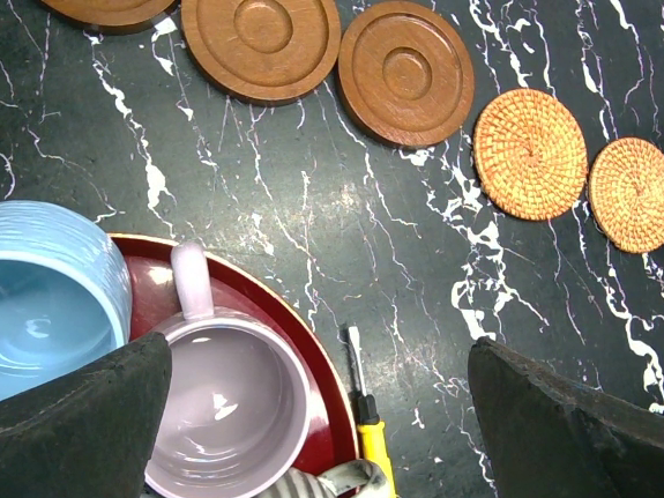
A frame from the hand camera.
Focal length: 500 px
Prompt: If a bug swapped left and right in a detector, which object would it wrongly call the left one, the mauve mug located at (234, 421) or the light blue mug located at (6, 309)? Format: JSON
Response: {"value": "the mauve mug"}

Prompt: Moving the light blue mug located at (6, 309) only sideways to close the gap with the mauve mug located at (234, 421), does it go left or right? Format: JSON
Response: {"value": "right"}

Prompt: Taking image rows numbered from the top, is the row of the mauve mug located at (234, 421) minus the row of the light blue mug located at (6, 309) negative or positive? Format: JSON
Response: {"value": "positive"}

